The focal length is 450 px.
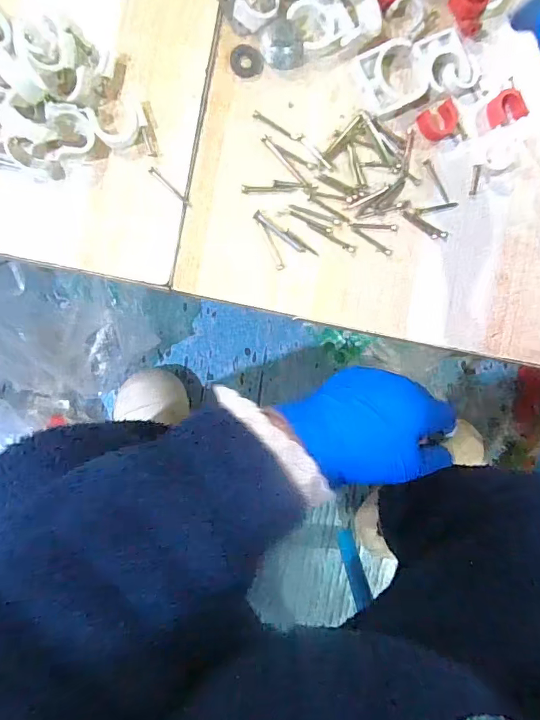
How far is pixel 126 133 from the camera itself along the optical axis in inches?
10.47

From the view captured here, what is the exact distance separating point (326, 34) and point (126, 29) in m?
0.121

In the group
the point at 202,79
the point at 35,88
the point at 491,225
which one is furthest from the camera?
the point at 491,225

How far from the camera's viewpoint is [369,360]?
0.746m

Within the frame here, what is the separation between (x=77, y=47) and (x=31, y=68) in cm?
3.6

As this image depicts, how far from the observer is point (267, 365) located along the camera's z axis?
74.7cm

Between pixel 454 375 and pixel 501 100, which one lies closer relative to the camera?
pixel 501 100

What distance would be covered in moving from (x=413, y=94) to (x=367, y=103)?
3.2 centimetres

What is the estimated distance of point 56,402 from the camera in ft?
2.240

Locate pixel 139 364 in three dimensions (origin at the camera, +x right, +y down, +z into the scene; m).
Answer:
(-0.206, 0.007, 0.714)

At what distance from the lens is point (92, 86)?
262 mm

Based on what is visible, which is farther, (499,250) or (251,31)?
(499,250)

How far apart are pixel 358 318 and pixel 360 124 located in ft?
0.405

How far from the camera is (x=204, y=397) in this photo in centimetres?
72.7

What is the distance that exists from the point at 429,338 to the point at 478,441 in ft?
1.692

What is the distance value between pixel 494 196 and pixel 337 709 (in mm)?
320

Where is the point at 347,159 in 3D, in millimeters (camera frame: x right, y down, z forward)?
(50, -129, 290)

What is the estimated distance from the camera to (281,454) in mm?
246

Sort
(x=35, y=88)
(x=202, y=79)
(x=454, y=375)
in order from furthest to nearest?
1. (x=454, y=375)
2. (x=202, y=79)
3. (x=35, y=88)

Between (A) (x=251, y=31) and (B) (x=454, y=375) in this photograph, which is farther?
(B) (x=454, y=375)

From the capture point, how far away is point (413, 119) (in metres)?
0.296

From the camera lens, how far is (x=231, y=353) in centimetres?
74.0

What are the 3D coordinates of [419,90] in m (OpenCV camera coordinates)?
(0.096, -0.172, 0.289)
